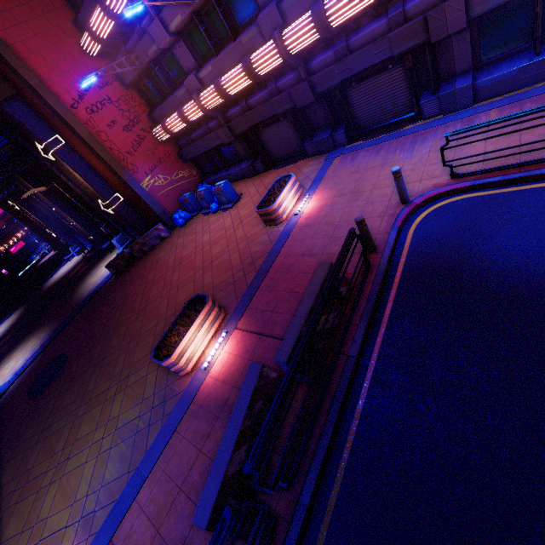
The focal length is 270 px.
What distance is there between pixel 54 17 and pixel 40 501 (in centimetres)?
1926

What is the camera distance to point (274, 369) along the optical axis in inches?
241

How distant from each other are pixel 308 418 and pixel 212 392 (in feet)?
8.83

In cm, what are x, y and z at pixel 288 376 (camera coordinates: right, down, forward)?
(25, 167, 435)

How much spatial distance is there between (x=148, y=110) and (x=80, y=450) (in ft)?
55.3

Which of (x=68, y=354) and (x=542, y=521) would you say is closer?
(x=542, y=521)

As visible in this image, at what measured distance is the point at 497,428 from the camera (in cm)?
377

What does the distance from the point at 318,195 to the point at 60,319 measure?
692 inches

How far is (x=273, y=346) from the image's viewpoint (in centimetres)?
659

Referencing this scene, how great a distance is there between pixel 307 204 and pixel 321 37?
557cm

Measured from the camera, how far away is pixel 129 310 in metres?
12.5

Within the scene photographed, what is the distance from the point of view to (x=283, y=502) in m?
4.34

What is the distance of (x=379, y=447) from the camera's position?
4.33 meters

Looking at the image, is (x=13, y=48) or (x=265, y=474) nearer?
(x=265, y=474)

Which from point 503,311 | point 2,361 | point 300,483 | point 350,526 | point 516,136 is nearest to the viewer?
point 350,526

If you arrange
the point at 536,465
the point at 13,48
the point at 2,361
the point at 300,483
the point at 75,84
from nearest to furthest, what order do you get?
the point at 536,465
the point at 300,483
the point at 13,48
the point at 75,84
the point at 2,361

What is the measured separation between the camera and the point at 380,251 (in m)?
6.82

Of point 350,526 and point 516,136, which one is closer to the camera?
point 350,526

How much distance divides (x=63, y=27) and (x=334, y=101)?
13440 mm

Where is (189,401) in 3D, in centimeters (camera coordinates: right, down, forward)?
(-207, 322, 680)

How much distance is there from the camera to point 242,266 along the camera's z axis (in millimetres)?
9836

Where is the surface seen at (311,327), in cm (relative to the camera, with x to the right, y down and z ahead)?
(68, 96, 477)

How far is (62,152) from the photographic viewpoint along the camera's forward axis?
1473 centimetres
